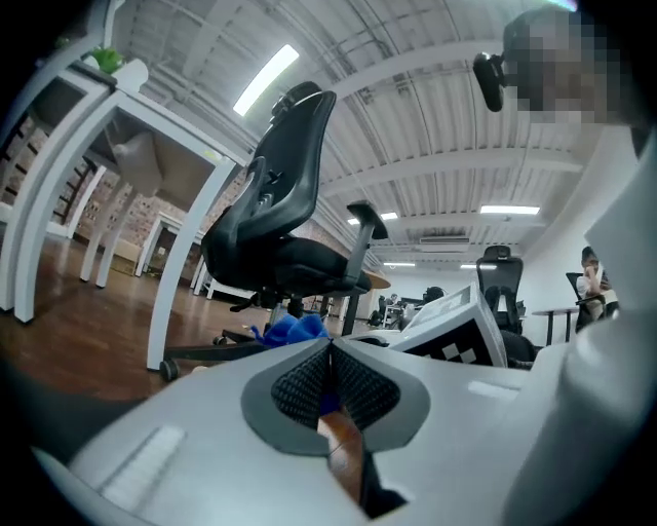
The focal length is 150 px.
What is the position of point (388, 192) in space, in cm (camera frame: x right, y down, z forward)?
(132.9, -154.8, 313.5)

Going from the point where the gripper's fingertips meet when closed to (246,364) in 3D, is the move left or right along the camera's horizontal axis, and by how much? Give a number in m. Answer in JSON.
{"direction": "left", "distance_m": 0.051}

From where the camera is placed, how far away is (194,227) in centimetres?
37.0

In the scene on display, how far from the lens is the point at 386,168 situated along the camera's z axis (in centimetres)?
258.6

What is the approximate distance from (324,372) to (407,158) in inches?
129.07

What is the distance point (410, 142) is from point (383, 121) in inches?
22.32

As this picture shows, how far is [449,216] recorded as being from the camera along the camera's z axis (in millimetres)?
3114

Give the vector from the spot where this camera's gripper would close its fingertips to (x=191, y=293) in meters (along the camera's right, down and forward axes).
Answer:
(-1.682, 0.324, 1.407)

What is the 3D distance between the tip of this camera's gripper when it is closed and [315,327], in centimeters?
7.8

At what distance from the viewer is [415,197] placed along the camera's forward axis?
9.982 ft

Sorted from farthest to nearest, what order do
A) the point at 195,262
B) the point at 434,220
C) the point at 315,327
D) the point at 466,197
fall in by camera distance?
the point at 434,220 → the point at 466,197 → the point at 195,262 → the point at 315,327

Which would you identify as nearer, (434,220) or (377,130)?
(377,130)

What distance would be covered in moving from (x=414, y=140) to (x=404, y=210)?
1.760m

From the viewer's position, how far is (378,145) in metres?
2.247

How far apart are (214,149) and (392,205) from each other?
379.6 cm

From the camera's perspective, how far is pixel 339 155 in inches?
101.67

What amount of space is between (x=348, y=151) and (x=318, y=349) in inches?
127.27

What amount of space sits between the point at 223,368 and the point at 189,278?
273.4cm

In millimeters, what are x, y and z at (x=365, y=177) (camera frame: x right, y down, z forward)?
(760, -1730, 2865)

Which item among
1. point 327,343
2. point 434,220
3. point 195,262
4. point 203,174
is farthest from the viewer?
point 434,220

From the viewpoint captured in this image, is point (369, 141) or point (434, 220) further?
point (434, 220)

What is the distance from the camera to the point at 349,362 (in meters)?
0.083

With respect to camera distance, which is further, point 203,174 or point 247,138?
point 247,138

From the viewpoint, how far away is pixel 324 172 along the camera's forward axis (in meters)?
3.081

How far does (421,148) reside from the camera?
2.032 meters

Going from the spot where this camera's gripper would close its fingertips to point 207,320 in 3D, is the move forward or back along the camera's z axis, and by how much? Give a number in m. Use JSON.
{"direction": "forward", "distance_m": 0.833}

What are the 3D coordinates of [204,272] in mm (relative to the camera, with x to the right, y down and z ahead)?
(-1570, 130, 1666)
